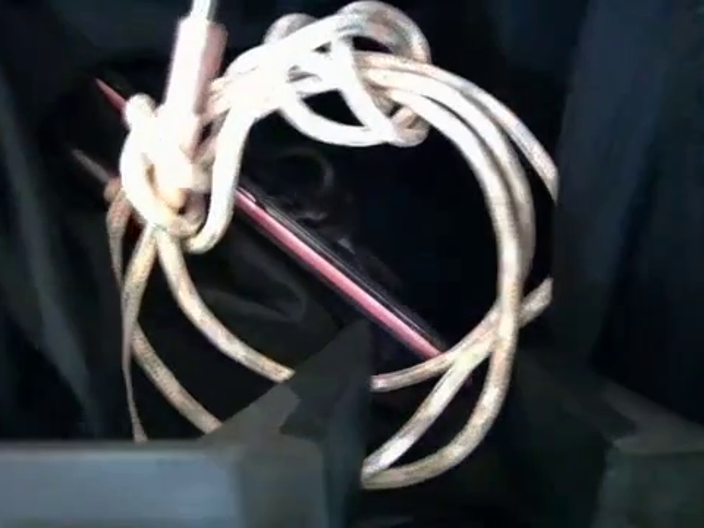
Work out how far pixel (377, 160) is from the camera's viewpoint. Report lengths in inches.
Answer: ~4.5 in
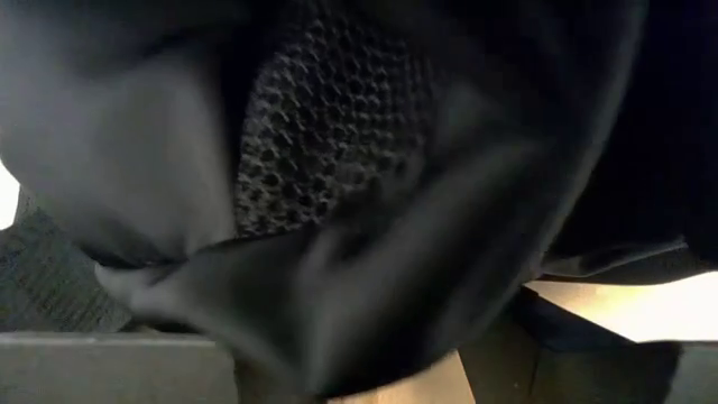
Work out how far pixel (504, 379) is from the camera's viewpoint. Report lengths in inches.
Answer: ~2.7 in
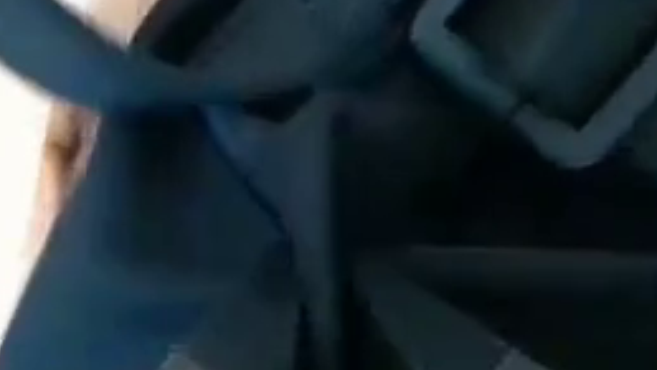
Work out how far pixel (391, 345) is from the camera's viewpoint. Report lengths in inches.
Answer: ~3.1 in
